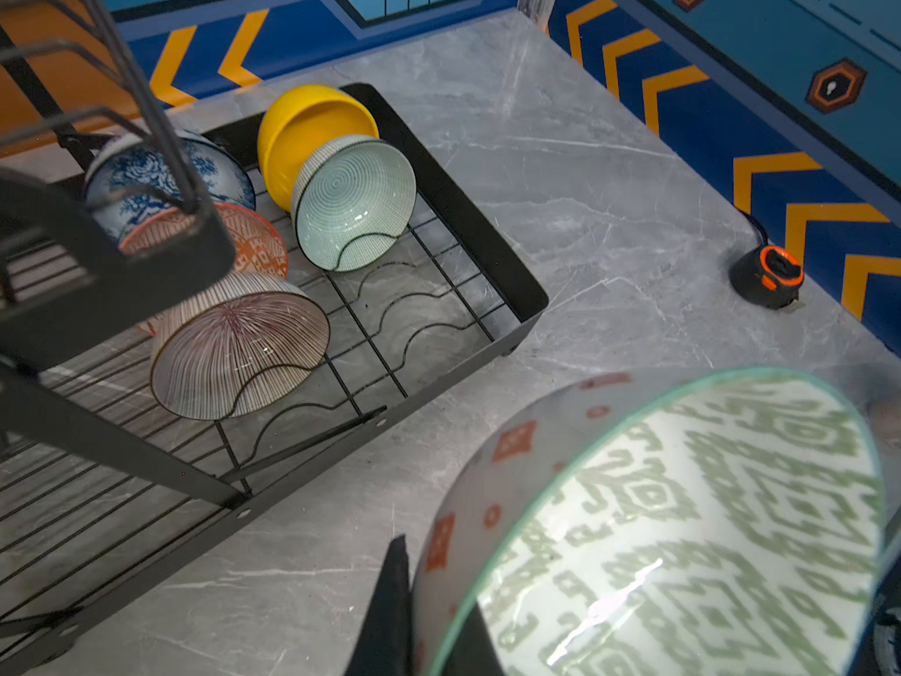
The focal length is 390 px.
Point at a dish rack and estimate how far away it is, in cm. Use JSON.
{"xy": [55, 493], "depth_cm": 27.8}
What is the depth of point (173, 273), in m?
0.086
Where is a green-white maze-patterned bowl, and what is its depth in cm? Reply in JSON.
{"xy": [656, 534], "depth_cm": 12.4}
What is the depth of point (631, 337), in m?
0.384
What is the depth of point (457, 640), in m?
0.064
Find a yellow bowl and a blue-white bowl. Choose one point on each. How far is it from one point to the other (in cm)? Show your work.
Yellow bowl: pixel (315, 114), depth: about 32.1 cm
Blue-white bowl: pixel (129, 163), depth: about 28.3 cm
Gap in the image plane: about 13.5 cm
Depth gap = 32.1 - 28.3 = 3.8 cm
Straight-line distance = sqrt(gap in the image plane^2 + depth gap^2) = sqrt(13.5^2 + 3.8^2) = 14.0 cm
